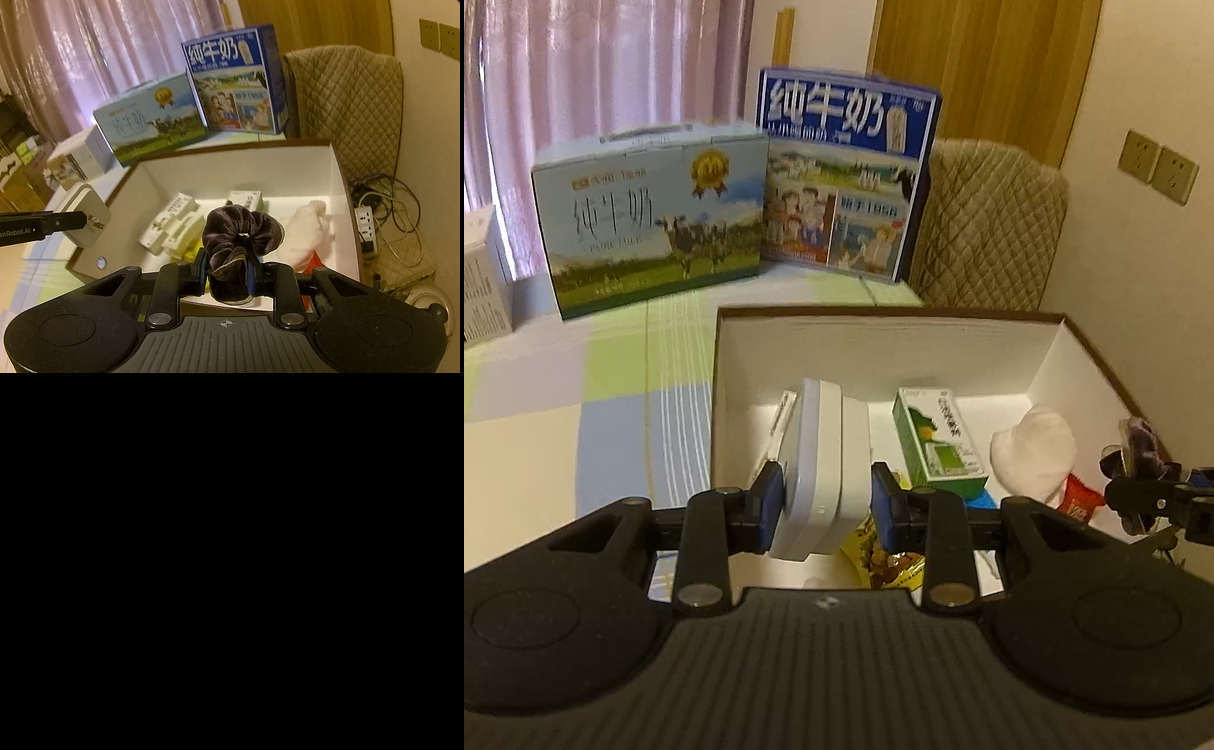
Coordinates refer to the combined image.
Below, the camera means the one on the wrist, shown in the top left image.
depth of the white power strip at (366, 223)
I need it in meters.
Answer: 0.567 meters
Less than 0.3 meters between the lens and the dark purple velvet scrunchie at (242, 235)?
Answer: yep
